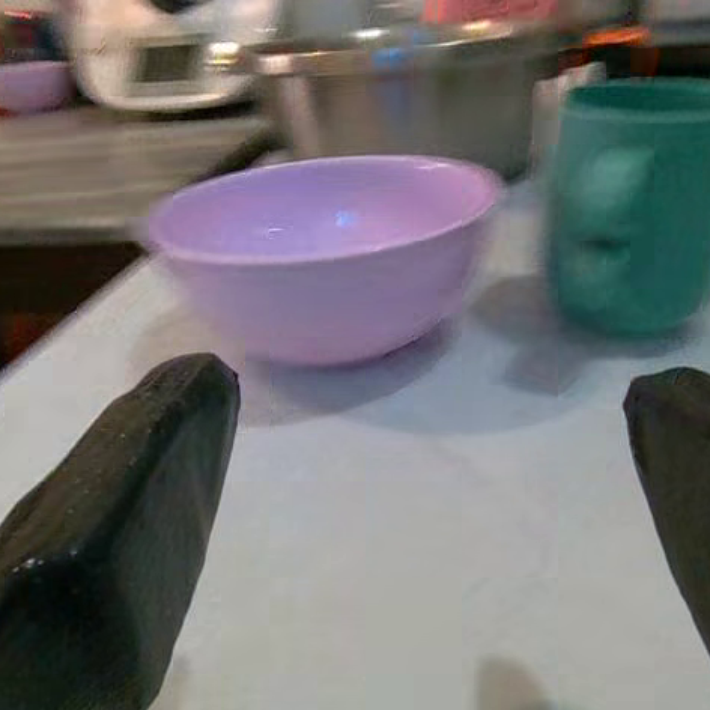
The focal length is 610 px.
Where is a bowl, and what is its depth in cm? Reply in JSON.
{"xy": [324, 262], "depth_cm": 19.0}
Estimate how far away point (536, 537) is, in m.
0.17
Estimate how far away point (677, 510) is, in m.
0.09
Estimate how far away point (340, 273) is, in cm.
19.4
